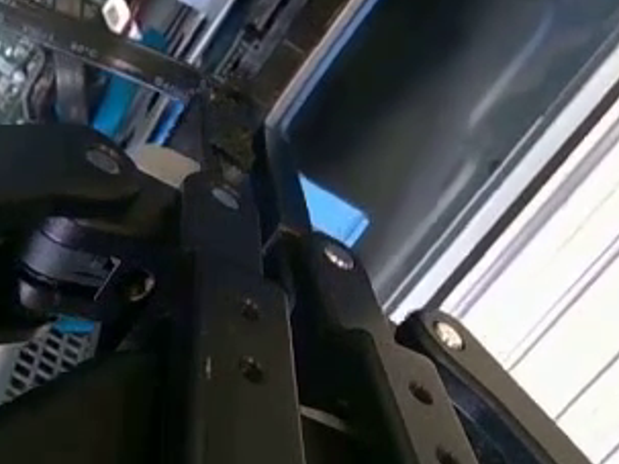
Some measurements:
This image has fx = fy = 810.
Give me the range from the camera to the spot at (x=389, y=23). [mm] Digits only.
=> 296
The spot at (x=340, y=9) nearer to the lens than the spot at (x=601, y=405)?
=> Yep.
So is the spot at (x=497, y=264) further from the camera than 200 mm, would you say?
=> Yep.
